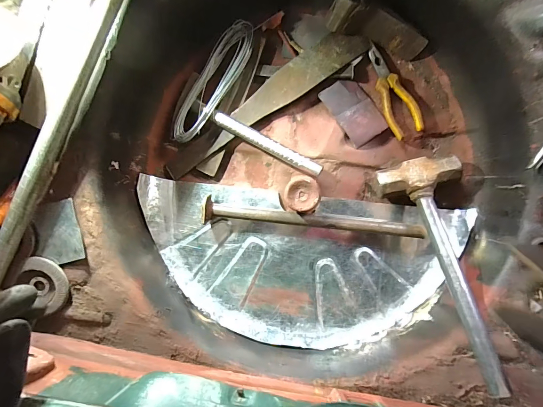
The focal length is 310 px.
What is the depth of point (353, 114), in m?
0.52
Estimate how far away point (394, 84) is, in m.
0.51
